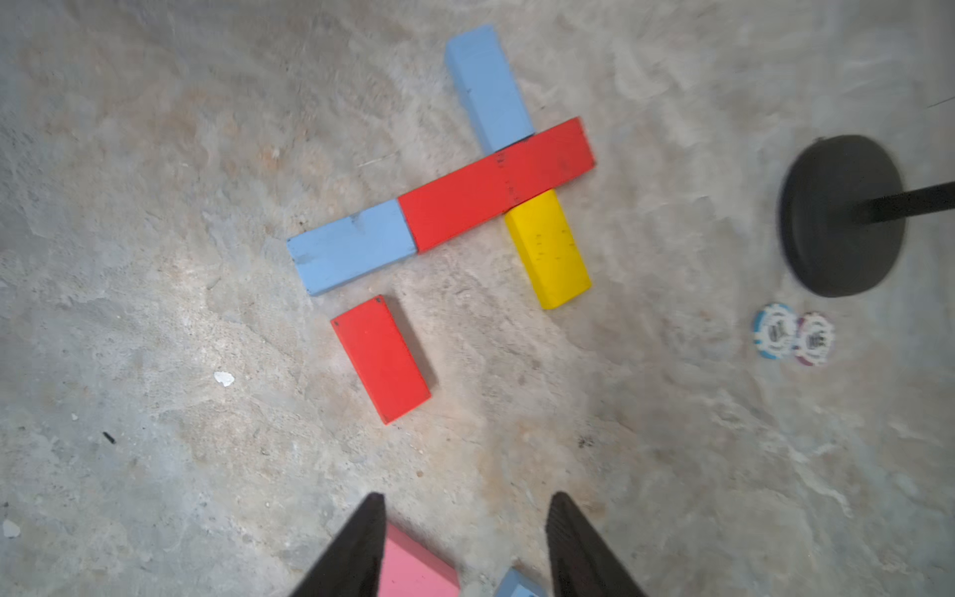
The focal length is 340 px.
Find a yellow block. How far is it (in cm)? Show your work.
Location: (535, 220)
Opposite edges: (527, 200), (568, 300)
Apparent size = sqrt((568 - 527)^2 + (300 - 200)^2) = 108 px
Real size: about 6.1 cm
Depth = focal length * real size / apparent size = 340 * 6.1 / 108 = 19.2 cm
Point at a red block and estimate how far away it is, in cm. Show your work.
Location: (366, 328)
Opposite edges: (355, 307), (407, 411)
Apparent size = sqrt((407 - 355)^2 + (411 - 307)^2) = 116 px
Real size: about 5.9 cm
Depth = focal length * real size / apparent size = 340 * 5.9 / 116 = 17.3 cm
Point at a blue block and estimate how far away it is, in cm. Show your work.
Location: (475, 58)
Opposite edges: (461, 100), (513, 78)
Apparent size = sqrt((513 - 461)^2 + (100 - 78)^2) = 56 px
Real size: about 3.3 cm
Depth = focal length * real size / apparent size = 340 * 3.3 / 56 = 20.0 cm
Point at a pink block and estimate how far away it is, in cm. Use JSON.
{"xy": [416, 575], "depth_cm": 18.6}
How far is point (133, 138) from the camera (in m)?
0.165
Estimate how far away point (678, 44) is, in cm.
23.4
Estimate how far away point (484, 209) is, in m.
0.191
